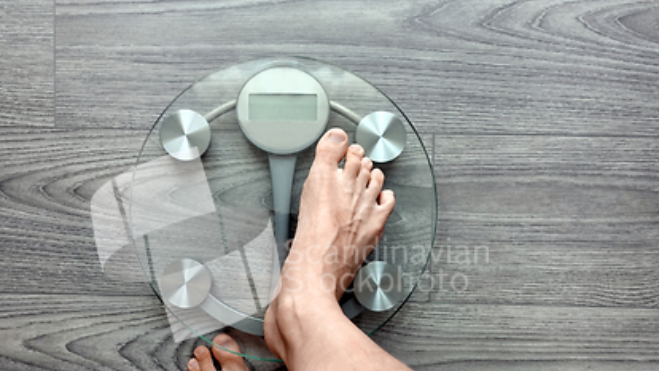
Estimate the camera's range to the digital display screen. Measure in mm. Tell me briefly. The digital display screen is at a depth of 803 mm.
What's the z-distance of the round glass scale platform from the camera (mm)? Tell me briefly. Looking through the camera, the round glass scale platform is about 817 mm away.
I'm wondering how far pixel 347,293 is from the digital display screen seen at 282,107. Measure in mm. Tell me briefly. Going straight from the digital display screen seen at 282,107 to pixel 347,293 covers 213 mm.
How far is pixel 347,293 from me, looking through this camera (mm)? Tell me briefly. Pixel 347,293 lies at roughly 814 mm from the camera.
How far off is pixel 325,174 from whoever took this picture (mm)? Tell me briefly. From the lens, pixel 325,174 is about 806 mm away.
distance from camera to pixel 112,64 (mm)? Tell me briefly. In camera coordinates, pixel 112,64 has a depth of 865 mm.
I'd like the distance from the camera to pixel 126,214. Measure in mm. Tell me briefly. Seen from the camera, pixel 126,214 lies at a depth of 855 mm.
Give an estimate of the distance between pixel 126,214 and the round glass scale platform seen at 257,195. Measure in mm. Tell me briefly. Straight-line distance, pixel 126,214 to the round glass scale platform seen at 257,195: 156 mm.
